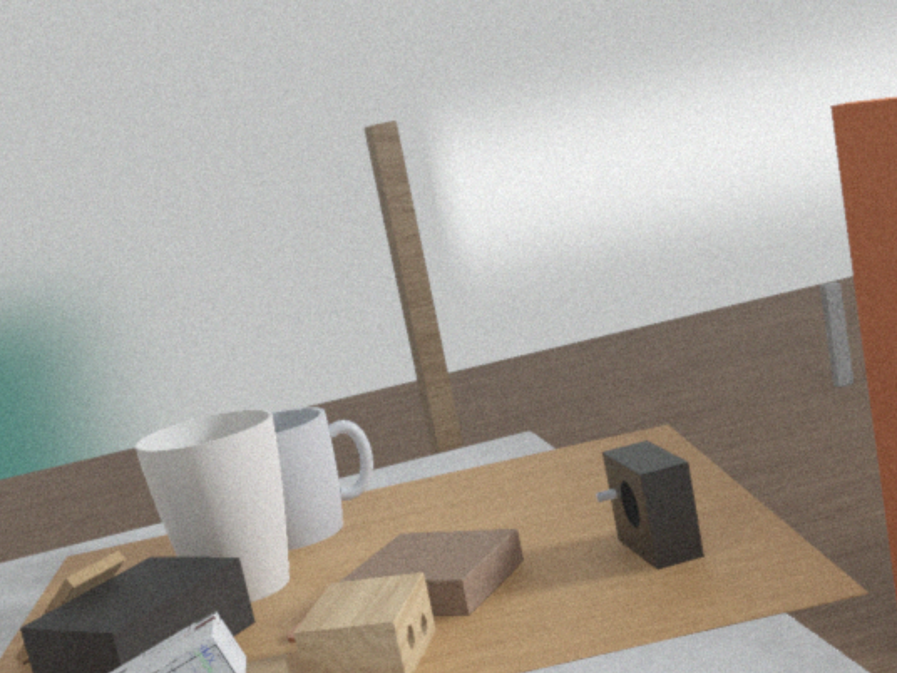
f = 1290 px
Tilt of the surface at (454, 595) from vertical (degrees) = 0
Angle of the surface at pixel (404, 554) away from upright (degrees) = 90
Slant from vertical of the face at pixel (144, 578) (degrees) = 90
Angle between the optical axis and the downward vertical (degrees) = 81
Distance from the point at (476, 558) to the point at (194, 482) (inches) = 7.7
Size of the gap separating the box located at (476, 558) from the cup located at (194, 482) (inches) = 3.0
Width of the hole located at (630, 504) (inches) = 1.2
